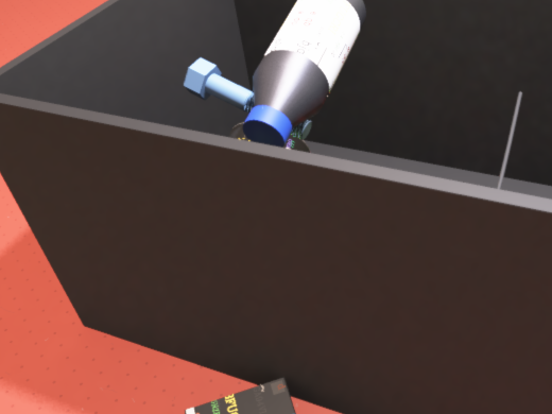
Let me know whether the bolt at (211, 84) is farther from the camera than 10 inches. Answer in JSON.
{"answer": true}
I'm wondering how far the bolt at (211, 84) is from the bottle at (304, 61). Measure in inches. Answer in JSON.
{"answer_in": 3.4}
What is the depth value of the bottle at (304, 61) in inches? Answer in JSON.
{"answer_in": 16.0}
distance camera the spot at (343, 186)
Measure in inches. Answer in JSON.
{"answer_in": 11.3}
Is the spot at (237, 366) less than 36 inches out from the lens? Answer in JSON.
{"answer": true}
